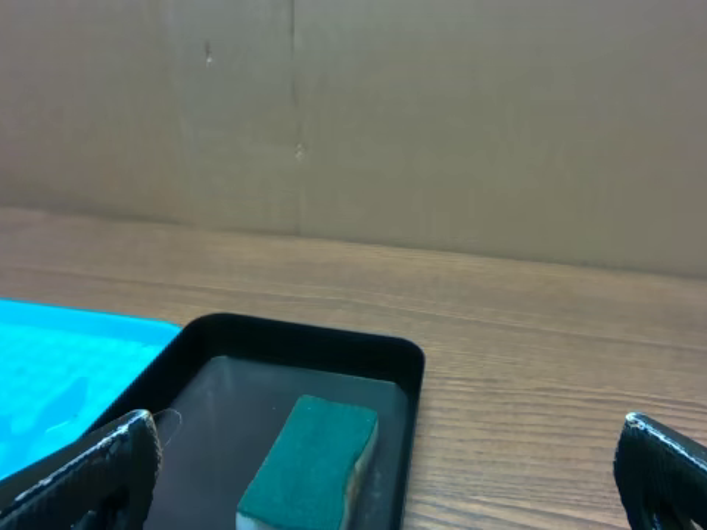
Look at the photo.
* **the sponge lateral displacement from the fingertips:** 4.6 centimetres to the left
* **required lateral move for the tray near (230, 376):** left
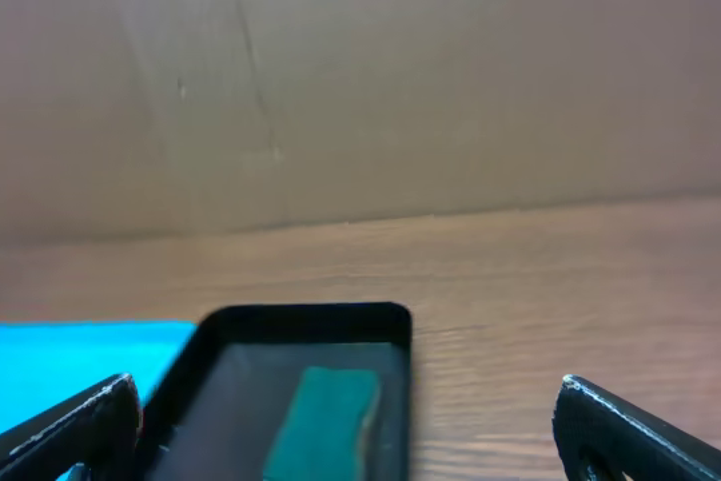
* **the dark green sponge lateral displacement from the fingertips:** 1.7 centimetres to the left
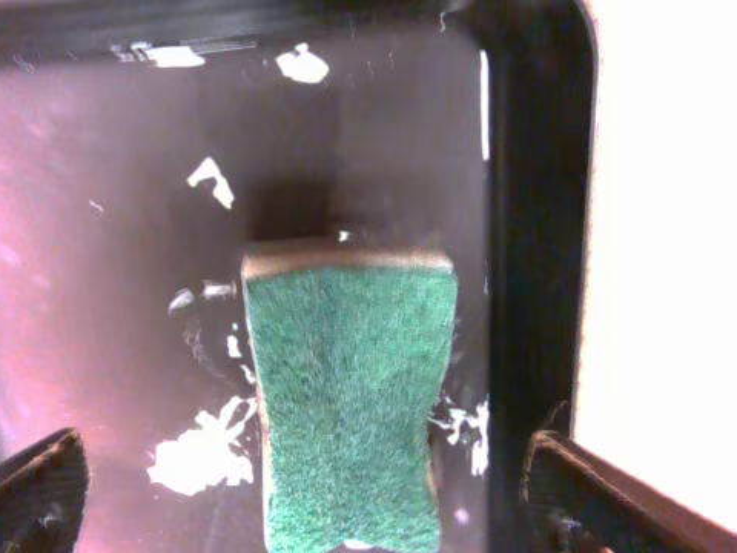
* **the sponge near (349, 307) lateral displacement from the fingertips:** 1.0 centimetres to the right
